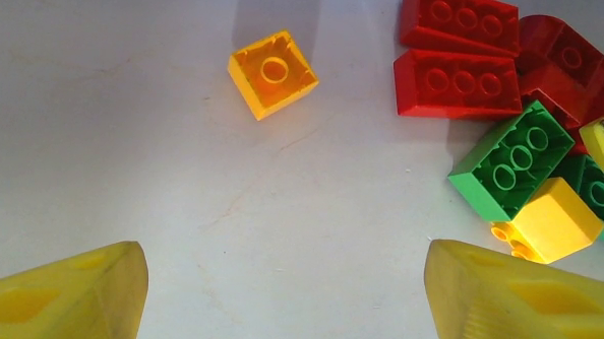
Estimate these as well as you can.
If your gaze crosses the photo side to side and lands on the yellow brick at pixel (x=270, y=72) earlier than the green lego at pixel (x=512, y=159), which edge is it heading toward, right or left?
right
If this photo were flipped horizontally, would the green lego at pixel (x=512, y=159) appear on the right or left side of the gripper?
left
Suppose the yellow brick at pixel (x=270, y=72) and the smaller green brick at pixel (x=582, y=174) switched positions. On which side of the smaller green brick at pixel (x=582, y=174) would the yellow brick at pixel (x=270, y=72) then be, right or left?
right
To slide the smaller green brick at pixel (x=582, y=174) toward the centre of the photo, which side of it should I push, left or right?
right
